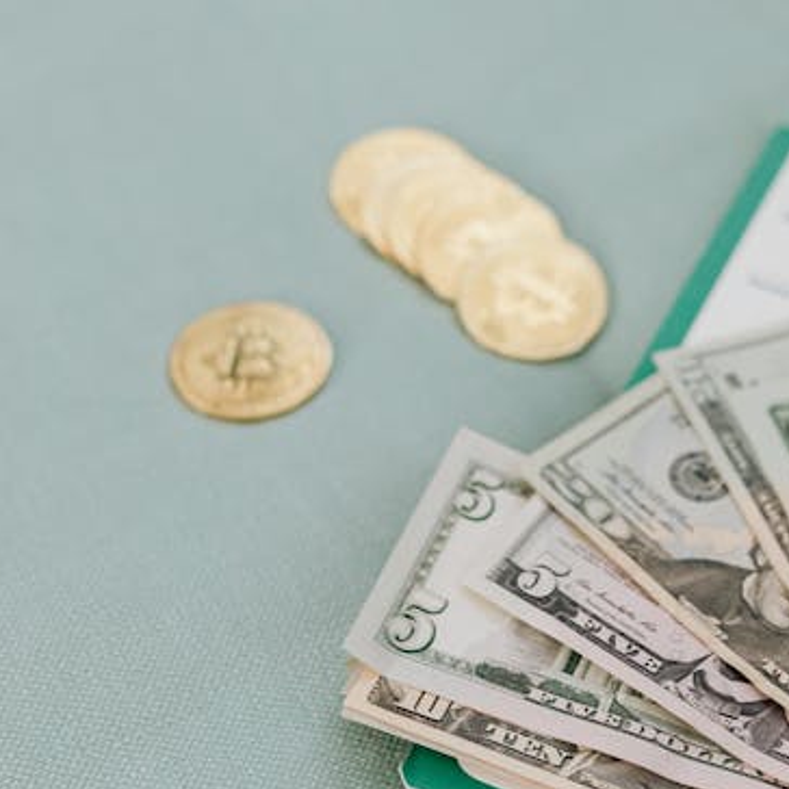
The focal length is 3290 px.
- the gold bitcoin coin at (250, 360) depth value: 75 centimetres
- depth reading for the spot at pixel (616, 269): 78 centimetres
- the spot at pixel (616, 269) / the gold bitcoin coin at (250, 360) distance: 9 centimetres
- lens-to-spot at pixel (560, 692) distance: 68 centimetres
